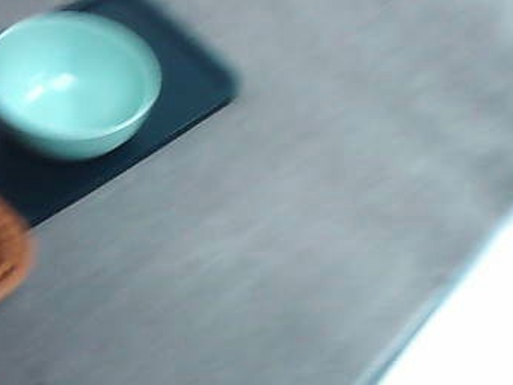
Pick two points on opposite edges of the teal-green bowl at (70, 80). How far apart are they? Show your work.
Real span ≈ 12.5 cm
Opposite edges: (14, 24), (128, 138)
Span in pixels = sqrt((128 - 14)^2 + (138 - 24)^2) = 161 px
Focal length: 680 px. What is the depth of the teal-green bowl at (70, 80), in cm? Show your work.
Distance from the camera = focal length * real span / span in pixels = 680 * 12.5 / 161 = 52.8 cm
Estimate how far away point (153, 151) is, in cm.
57.1
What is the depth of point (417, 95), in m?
0.709
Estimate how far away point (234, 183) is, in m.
0.576
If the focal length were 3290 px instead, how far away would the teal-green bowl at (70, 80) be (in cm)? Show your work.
Distance from the camera = focal length * real span / span in pixels = 3290 * 12.5 / 161 = 255.4 cm
